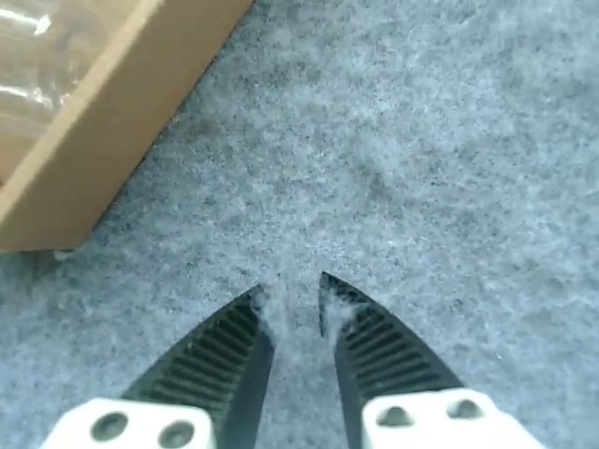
Input: Length of the straight line joining the surface at (503, 223) and the surface at (542, 364)? Answer in a sentence.
Output: In the real scene, the surface at (503, 223) and the surface at (542, 364) are separated by 0.043 meters, point to point.
Input: What's the distance to the surface at (132, 144) from the camera position? Answer in a sentence.
Output: Looking through the camera, the surface at (132, 144) is about 0.129 meters away.
Input: depth of the surface at (293, 236)
Answer in a sentence.
Output: The surface at (293, 236) lies at roughly 0.135 meters from the camera.
Input: Roughly how far is the surface at (587, 433) from the surface at (158, 224) in the actual scene? Answer in a sentence.
Output: Taking depth into account, the surface at (587, 433) and the surface at (158, 224) are 0.146 meters apart.
Input: How far is the surface at (268, 420) located from the surface at (132, 144)? Answer in a sentence.
Output: Going straight from the surface at (268, 420) to the surface at (132, 144) covers 0.095 meters.
Input: How much distance separates the camera from the surface at (158, 224)? Answer in a sentence.
Output: The depth of the surface at (158, 224) is 0.139 meters.
Input: From the viewpoint of this shot, is the surface at (542, 364) under 0.3 meters away? Return a boolean.
Output: true
Input: what is distance of the surface at (503, 223) to the camera
Answer in a sentence.
Output: The range from the camera to the surface at (503, 223) is 0.129 meters.
